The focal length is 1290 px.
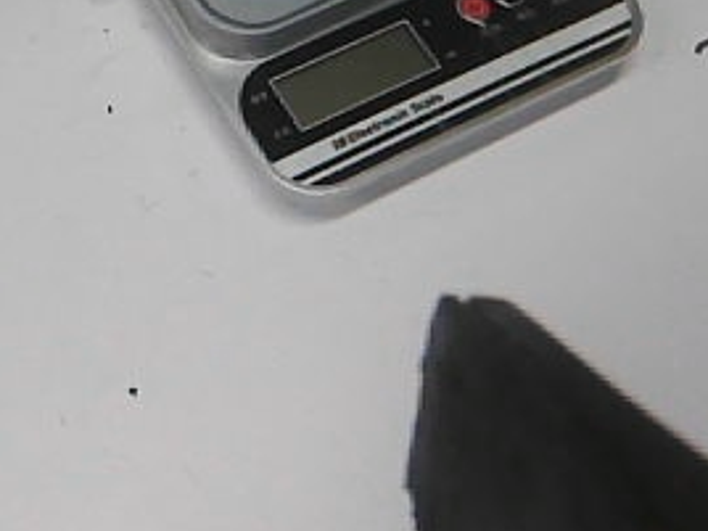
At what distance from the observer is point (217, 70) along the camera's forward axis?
0.415 m

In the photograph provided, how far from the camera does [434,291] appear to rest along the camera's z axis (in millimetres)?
418

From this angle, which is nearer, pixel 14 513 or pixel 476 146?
pixel 14 513

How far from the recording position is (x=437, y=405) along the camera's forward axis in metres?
0.120

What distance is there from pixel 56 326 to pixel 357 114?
11.6 cm

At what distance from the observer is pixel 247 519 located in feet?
1.245

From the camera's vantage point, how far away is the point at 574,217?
1.435 ft

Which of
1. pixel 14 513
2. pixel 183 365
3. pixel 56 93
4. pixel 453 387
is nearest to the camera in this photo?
pixel 453 387

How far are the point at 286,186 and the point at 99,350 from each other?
7.6 centimetres

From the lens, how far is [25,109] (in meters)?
0.418

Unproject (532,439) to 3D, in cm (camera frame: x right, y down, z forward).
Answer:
(1.3, 1.3, 10.2)

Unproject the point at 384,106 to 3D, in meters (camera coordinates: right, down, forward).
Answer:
(0.010, -0.050, 0.418)

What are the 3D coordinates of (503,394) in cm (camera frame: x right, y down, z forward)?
(1.1, 1.0, 10.6)

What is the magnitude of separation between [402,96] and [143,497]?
0.487 ft

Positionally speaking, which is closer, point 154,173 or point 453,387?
point 453,387

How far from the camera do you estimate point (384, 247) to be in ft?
1.381

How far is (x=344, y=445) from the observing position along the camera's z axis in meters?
0.394

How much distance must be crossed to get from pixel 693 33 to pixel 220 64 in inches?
6.89

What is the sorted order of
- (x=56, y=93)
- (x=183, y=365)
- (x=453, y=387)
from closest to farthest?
(x=453, y=387), (x=183, y=365), (x=56, y=93)

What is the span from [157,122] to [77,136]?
27 mm

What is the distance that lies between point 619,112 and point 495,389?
1.193ft

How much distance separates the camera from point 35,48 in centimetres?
42.8

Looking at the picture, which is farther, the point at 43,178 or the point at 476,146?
the point at 476,146
